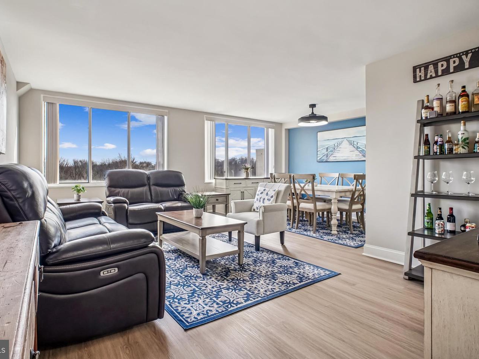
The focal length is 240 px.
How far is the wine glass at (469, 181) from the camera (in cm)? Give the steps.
Edge pixels: (469, 171), (469, 195)
Real size ≈ 22.7 cm
Size in the image = 195 − 171 = 24 px
Distance from the camera = focal length × real size ÷ size in the image = 240 × 22.7 ÷ 24 = 227.0 cm
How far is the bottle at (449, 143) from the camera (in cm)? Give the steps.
Edge pixels: (449, 131), (448, 154)
Real size ≈ 22.2 cm
Size in the image = √((449 − 448)² + (154 − 131)²) = 23 px
Distance from the camera = focal length × real size ÷ size in the image = 240 × 22.2 ÷ 23 = 231.7 cm
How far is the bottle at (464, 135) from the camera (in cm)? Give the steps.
Edge pixels: (462, 120), (464, 153)
Real size ≈ 30.8 cm
Size in the image = √((464 − 462)² + (153 − 120)²) = 33 px
Distance from the camera = focal length × real size ÷ size in the image = 240 × 30.8 ÷ 33 = 224.0 cm
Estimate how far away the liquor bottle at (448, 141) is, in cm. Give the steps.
Edge pixels: (448, 130), (448, 154)
Real size ≈ 22.7 cm
Size in the image = 154 − 130 = 24 px
Distance from the camera = focal length × real size ÷ size in the image = 240 × 22.7 ÷ 24 = 227.0 cm
